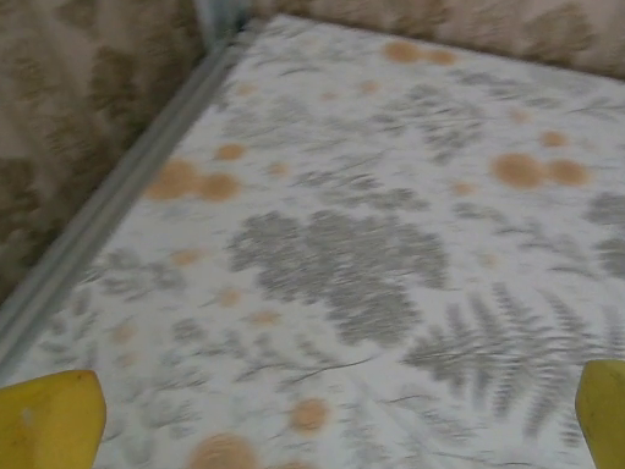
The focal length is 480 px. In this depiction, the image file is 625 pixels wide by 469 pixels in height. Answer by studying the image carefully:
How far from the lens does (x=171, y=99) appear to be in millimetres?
477

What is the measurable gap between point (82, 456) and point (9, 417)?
0.071 ft

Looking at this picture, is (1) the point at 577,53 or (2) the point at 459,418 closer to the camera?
(2) the point at 459,418

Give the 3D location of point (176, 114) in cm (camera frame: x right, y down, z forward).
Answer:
(-13.1, -11.7, 46.1)

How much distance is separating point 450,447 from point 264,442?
0.339ft

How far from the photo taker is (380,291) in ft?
1.056

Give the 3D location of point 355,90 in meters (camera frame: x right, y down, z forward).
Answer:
(0.040, -0.135, 0.442)

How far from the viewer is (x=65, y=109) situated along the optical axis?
383 millimetres

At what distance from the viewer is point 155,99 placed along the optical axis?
490 millimetres

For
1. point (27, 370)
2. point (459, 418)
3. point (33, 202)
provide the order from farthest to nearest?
point (33, 202)
point (27, 370)
point (459, 418)

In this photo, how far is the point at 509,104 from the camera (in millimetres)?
427

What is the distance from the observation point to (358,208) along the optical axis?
0.363m

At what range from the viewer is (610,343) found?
295 millimetres

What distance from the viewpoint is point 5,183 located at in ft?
1.145

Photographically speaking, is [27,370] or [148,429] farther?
[27,370]

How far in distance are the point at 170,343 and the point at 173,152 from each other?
0.595ft

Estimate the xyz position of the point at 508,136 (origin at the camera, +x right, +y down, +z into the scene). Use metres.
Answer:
(0.170, -0.086, 0.403)

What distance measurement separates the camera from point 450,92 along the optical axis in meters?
0.439

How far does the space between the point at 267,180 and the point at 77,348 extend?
0.177 m

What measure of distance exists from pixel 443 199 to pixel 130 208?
0.244 m

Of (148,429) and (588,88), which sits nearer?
(148,429)

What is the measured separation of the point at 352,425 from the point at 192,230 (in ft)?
0.581

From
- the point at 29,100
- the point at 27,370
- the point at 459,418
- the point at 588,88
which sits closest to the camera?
the point at 459,418
